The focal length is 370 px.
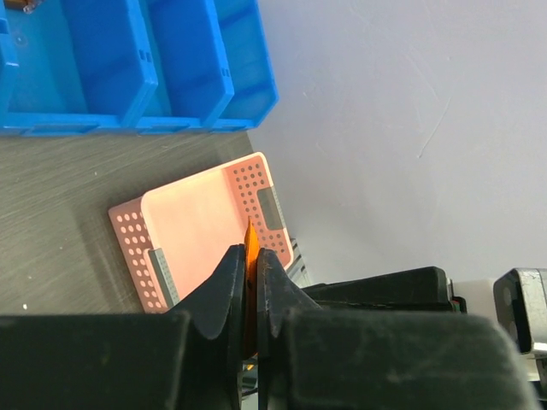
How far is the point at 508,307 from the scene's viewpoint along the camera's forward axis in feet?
0.673

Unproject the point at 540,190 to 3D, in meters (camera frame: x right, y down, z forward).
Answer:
(0.441, -0.025, 0.630)

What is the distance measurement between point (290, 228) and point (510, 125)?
46.3 centimetres

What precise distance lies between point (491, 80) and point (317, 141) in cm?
30.8

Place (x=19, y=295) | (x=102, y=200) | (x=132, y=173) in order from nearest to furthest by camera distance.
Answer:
(x=19, y=295)
(x=102, y=200)
(x=132, y=173)

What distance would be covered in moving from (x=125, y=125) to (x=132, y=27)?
0.109 m

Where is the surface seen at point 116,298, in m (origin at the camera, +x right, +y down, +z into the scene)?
(-0.198, 0.118, 0.453)

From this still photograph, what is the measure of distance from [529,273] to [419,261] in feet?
1.956

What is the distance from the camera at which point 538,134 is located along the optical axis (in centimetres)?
60.2

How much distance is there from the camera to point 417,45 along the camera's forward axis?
2.043ft

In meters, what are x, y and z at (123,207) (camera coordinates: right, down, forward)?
(-0.181, 0.003, 0.436)

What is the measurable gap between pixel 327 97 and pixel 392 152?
16.1 cm

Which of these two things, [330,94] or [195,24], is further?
[330,94]

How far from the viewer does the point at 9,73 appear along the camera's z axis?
28.5 centimetres

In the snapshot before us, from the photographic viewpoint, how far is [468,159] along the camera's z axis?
65.7cm

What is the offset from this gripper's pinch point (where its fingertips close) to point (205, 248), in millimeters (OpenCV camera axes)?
(-101, 52, 453)

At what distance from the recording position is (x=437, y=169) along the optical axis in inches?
26.92

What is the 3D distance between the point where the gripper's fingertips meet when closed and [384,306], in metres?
0.128

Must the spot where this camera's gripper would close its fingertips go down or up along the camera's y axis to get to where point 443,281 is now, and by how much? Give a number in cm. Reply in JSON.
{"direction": "down", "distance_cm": 2.8}

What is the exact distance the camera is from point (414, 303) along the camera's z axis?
0.755 feet

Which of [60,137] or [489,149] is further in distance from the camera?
[489,149]

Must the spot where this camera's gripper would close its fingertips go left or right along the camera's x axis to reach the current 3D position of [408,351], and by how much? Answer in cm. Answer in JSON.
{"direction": "right", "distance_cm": 2.3}

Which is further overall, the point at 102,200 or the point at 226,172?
the point at 226,172

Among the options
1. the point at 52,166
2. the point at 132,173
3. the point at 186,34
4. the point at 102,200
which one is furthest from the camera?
the point at 186,34

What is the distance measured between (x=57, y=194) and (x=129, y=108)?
5.02 inches

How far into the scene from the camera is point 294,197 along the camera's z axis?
0.826 metres

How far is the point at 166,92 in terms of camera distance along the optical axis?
57.7 centimetres
